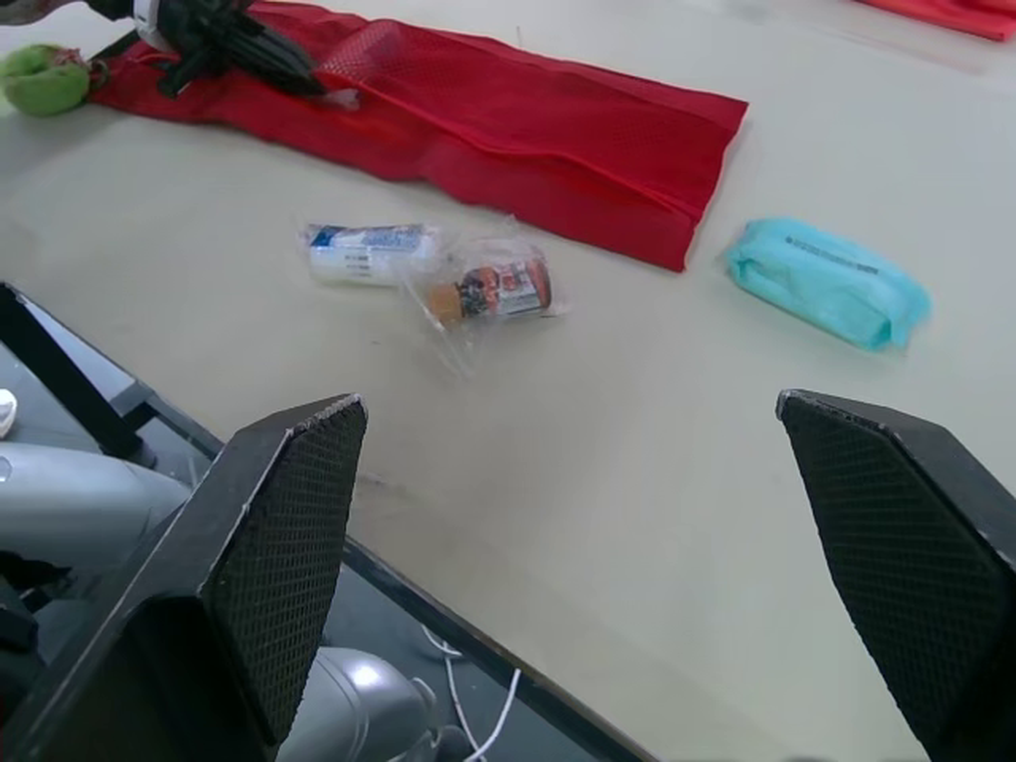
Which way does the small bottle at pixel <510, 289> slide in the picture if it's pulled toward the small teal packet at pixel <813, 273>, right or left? right
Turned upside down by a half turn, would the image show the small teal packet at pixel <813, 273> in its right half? no
